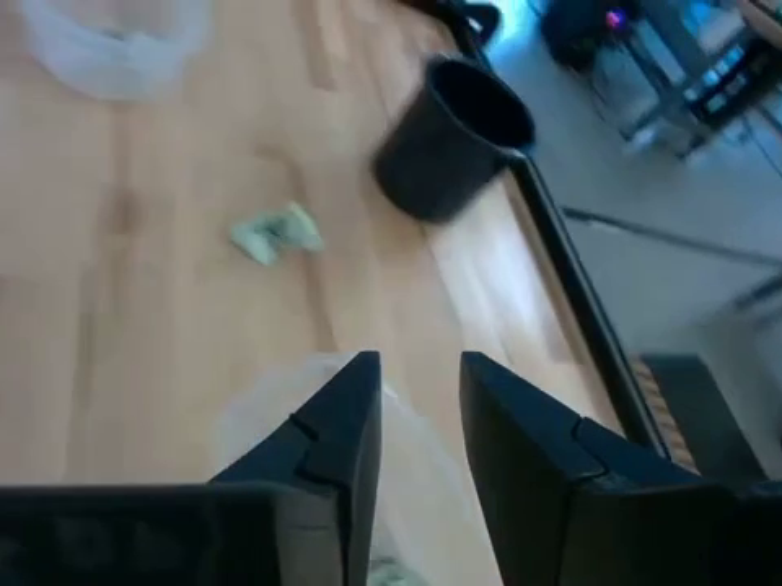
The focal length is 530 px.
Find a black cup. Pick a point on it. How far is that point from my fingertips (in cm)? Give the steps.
Where the fingertips would meet: at (433, 381), depth ~ 10.9 cm
Black cup: at (443, 147), depth ~ 35.9 cm
Forward = object depth - fingertip depth = 35.9 - 10.9 = 25.0 cm
Right of the fingertips ~ 3.2 cm
Down from the fingertips ~ -11.5 cm
Distance = sqrt(forward**2 + right**2 + down**2) = sqrt(25.0**2 + 3.2**2 + (-11.5)**2) = 27.7 cm
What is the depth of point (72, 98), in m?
0.313
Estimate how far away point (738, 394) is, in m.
2.220
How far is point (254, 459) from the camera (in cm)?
6.4
